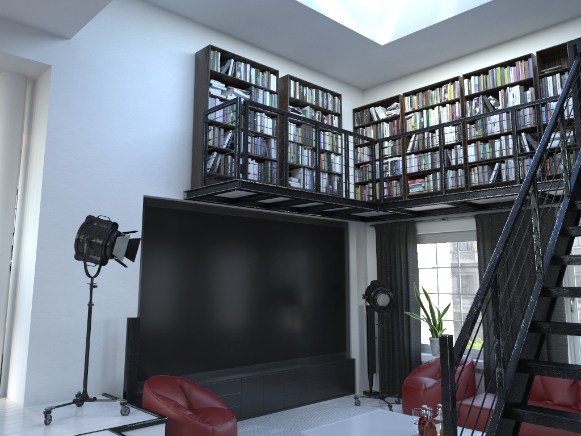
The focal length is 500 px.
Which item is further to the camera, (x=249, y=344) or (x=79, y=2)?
(x=249, y=344)

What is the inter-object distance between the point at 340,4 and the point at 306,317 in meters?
3.95

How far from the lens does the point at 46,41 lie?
4.65 meters

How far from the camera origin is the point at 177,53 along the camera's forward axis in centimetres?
562

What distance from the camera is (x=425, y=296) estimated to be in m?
6.69

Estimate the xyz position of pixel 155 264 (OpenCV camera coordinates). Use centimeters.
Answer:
(-142, 70, 526)

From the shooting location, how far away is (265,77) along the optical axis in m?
6.17

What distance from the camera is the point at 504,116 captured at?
595 cm

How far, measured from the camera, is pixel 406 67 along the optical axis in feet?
23.2

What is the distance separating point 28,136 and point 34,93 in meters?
0.43

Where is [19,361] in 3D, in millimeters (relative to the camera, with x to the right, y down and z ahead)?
(-2359, 1423, 4377)

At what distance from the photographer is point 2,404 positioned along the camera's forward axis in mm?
4266

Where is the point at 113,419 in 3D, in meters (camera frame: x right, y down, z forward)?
(-1.35, 1.68, 3.82)

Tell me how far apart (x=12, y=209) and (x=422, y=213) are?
490 cm

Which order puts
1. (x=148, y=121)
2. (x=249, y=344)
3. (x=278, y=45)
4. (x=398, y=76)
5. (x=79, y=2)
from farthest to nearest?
(x=398, y=76)
(x=278, y=45)
(x=249, y=344)
(x=148, y=121)
(x=79, y=2)

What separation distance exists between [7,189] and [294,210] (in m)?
3.26

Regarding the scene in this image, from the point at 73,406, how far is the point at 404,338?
166 inches

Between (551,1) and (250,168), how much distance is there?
374 centimetres

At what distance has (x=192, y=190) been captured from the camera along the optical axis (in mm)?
5351

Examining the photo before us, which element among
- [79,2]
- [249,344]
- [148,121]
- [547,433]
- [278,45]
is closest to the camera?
[79,2]

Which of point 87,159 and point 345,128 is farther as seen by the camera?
point 345,128

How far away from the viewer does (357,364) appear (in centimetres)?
711

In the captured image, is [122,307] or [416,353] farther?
[416,353]
